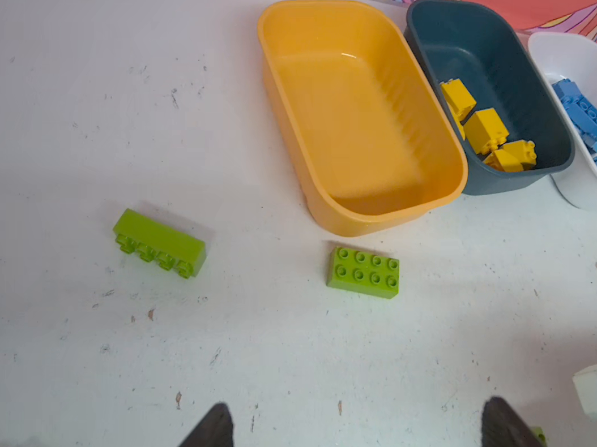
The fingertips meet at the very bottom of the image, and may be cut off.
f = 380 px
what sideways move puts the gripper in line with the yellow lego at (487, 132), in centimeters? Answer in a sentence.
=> Laterally, the yellow lego at (487, 132) lies away from the gripper tips by 16.6 centimeters right.
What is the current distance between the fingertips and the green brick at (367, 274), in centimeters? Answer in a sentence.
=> The green brick at (367, 274) sits 25.1 centimeters from the gripper's fingertips.
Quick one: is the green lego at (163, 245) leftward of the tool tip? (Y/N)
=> Y
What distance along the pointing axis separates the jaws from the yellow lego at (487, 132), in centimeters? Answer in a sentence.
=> The gripper's remaining advance to be level with the yellow lego at (487, 132) is 38.1 centimeters.
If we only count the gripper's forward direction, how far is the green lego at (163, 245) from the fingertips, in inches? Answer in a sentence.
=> To be level with the green lego at (163, 245), the gripper must still advance 7.4 inches.
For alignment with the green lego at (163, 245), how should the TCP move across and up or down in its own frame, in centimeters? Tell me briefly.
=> Go 14.2 centimeters left and 6.5 centimeters down.
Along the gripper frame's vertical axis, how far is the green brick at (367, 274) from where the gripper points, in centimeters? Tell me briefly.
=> The gripper should go 11.5 centimeters down.
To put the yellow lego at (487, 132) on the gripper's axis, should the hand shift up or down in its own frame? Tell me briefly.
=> Go down.
